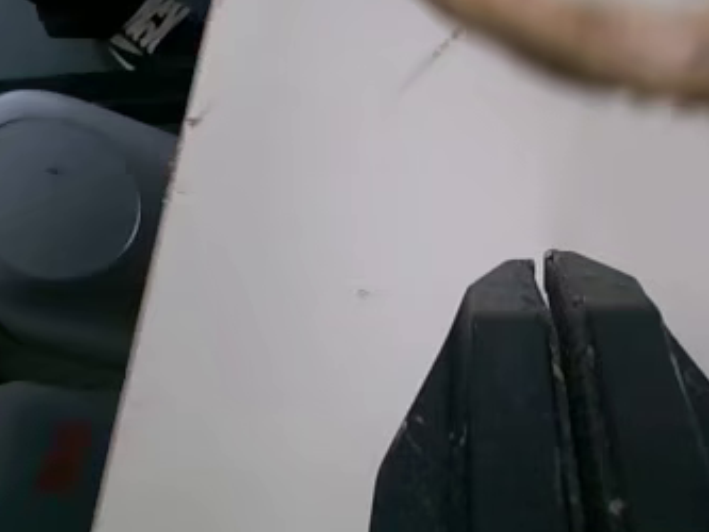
Next: point (699,86) or point (88,273), which is closer to the camera?
Point (699,86)
How far off is point (145,137) from whoever took this picture? [cm]
32 cm
How far away does point (439,107) sit from the point where this was shot? [cm]
13 cm
